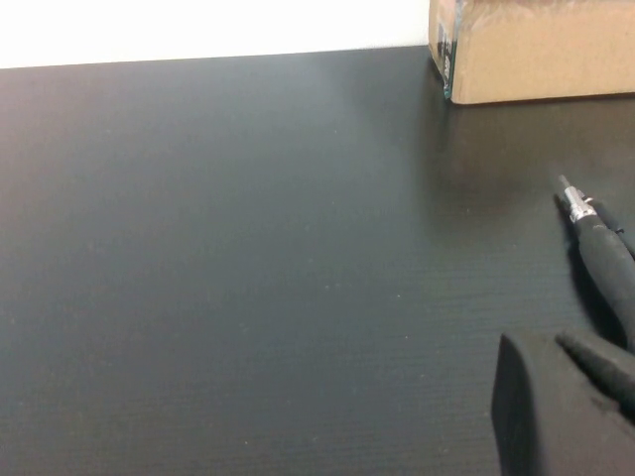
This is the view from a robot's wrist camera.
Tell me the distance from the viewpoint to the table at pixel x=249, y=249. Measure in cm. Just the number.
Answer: 36.9
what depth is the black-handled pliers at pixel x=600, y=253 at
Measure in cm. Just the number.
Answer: 32.2
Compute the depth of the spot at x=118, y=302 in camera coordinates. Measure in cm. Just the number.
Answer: 34.1
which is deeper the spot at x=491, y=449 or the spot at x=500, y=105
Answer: spot at x=500, y=105
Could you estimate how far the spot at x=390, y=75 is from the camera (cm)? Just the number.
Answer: 53.5
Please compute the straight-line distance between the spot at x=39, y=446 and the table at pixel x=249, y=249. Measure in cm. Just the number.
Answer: 15.5
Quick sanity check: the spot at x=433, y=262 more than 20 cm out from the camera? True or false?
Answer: true
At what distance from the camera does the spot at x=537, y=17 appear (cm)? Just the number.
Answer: 43.2
